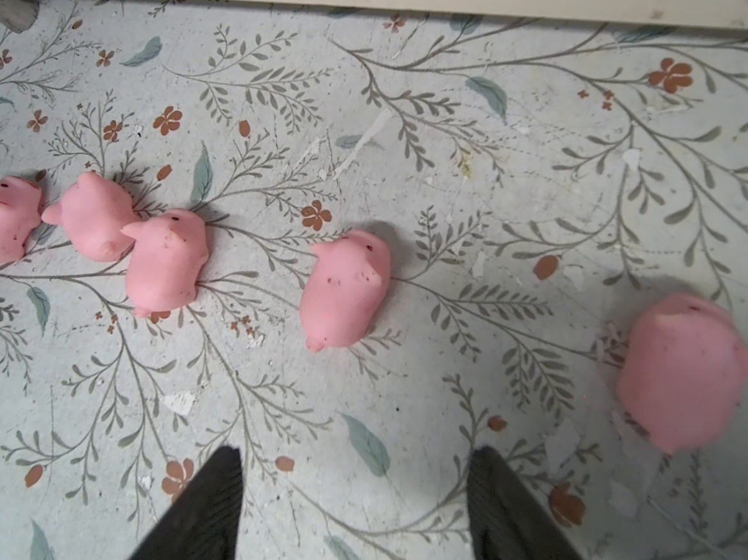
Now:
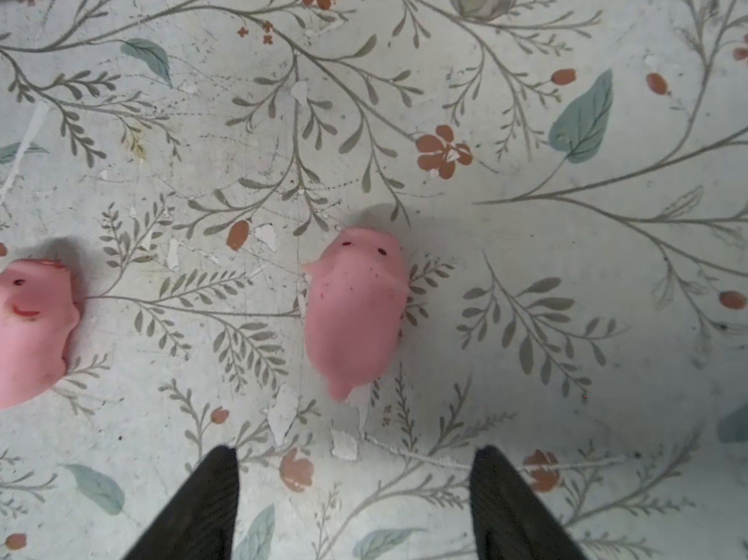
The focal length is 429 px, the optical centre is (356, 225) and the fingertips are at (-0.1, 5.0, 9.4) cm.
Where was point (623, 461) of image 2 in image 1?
out of view
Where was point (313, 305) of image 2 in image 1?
[652, 355]
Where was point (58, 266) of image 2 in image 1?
[385, 245]
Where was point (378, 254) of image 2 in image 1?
[732, 328]
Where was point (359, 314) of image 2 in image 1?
[708, 379]
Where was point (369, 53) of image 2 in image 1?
[711, 141]
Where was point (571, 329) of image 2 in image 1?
out of view
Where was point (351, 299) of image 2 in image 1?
[702, 362]
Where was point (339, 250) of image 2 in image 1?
[686, 311]
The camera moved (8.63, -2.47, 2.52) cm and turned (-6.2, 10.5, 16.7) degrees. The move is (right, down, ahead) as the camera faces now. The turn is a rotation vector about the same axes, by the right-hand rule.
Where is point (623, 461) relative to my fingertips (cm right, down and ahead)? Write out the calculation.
In image 1: out of view, so can't triangulate
Depth ≈ 13.6 cm
Right of the camera ≈ 8.5 cm
Down from the camera ≈ 7.1 cm
Offset = (right, down, depth) − fingertips = (8.5, 7.1, 13.6) − (-0.1, 5.0, 9.4) = (8.6, 2.1, 4.2) cm
Would the fingertips close on that exact spot? no
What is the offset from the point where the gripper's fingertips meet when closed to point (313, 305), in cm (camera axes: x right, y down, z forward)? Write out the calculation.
In image 1: (652, 355)
Lens distortion: small
Without the rotation = (652, 355) rotated by (6.2, -10.5, -16.7) degrees = (560, 227)
Disparity in x = 560 − 313 = 247 px
Pixels from centre = 560 − 356 = 204 px
Depth = (focal length × move right − pixels from centre × move ahead) / disparity = (429 × 8.63 − 204 × 2.52) / 247 = (3702.27 − 514.08) / 247 = 3188.19 / 247 = 12.9 cm
Right of the camera = (x − centre x) × depth / focal length = (313 − 356) × 12.9 / 429 = -1.3 cm
Down from the camera = (y − centre y) × depth / focal length = (305 − 225) × 12.9 / 429 = 2.4 cm
Offset = (right, down, depth) − fingertips = (-1.3, 2.4, 12.9) − (-0.1, 5.0, 9.4) = (-1.2, -2.6, 3.5) cm
Would the fingertips close on that exact spot? no
